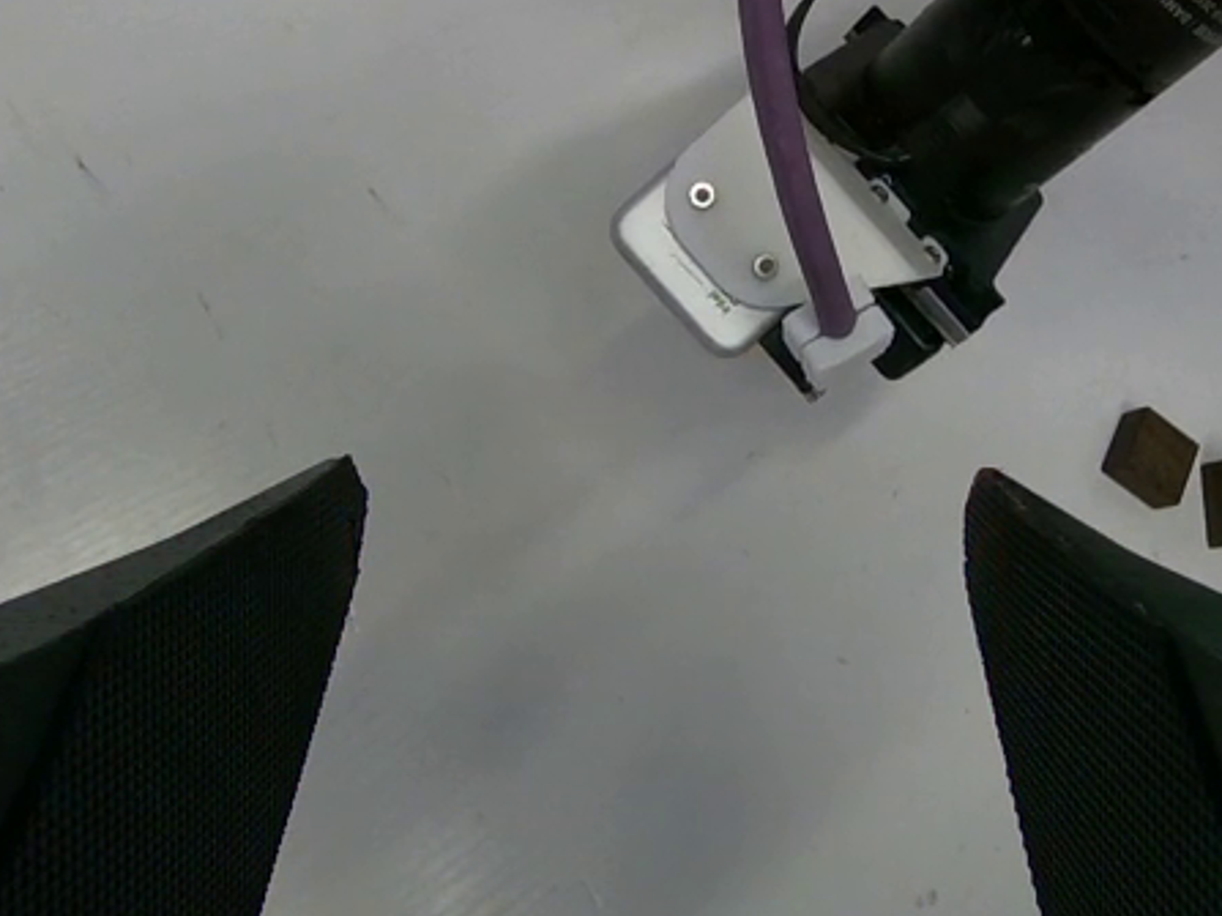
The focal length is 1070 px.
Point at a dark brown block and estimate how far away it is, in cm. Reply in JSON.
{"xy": [1149, 460], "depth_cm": 42.3}
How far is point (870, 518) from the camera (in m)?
0.390
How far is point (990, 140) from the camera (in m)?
0.265
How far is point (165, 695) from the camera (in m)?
0.097
